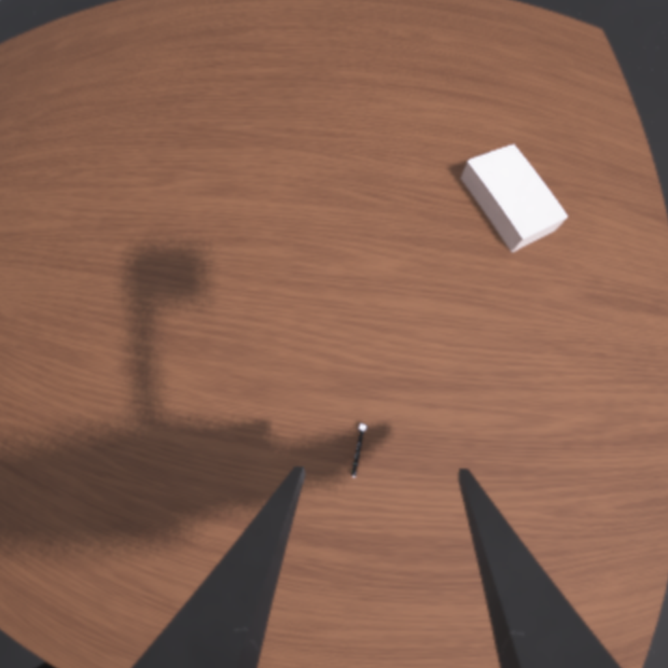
> With 9 cm more along my pointing direction, would I still be short of the bolt at [357, 454]?
No
> How far should you strafe to line up with the block at [512, 196]? Tell me briefly.
That's 7.6 cm to the right.
> sideways offset the bolt at [357, 454] vs gripper
Tell me briefly.
About 1.3 cm to the left, I think.
> Would the block at [512, 196] remain out ahead of the end effector after it moves 5.2 cm forward?
Yes
